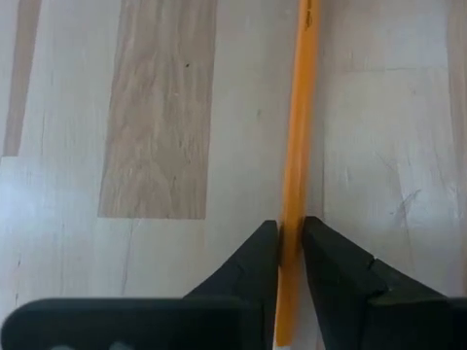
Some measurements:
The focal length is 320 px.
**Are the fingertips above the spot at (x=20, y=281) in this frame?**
yes

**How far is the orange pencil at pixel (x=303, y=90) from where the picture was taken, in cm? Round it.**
about 10 centimeters

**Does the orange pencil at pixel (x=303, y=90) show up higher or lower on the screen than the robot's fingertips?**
higher

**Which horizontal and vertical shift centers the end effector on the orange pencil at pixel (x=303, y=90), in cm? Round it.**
right 0 centimeters / up 5 centimeters

